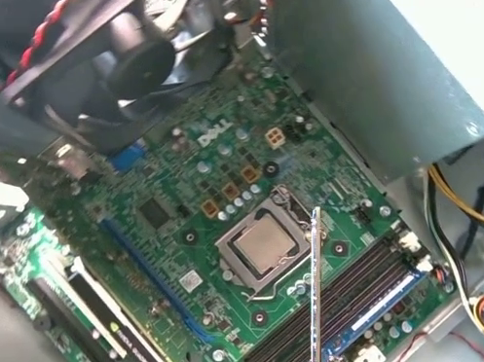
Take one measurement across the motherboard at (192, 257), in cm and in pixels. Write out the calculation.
True size ~ 24.4 cm
Edge pixels: (69, 361), (334, 138)
Apparent size = sqrt((334 - 69)**2 + (361 - 138)**2) = 346 px
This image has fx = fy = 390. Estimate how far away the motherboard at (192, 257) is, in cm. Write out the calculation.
Distance = focal length * true size / apparent size = 390 * 24.4 / 346 = 27.5 cm
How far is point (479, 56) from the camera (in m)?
0.141
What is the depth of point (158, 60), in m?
0.177
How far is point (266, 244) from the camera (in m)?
0.270
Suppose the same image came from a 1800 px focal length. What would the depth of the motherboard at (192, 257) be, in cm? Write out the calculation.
Distance = focal length * true size / apparent size = 1800 * 24.4 / 346 = 126.9 cm
